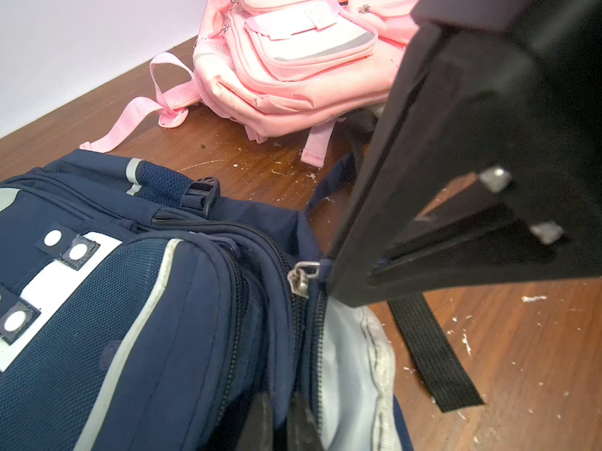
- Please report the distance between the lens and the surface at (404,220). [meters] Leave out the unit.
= 0.071
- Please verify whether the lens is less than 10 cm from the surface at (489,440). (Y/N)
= N
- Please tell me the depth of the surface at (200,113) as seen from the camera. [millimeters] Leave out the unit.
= 351
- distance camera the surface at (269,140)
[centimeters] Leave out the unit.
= 31.7
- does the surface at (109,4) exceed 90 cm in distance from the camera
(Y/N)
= N
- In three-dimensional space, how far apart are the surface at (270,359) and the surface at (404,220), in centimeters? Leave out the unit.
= 6.5
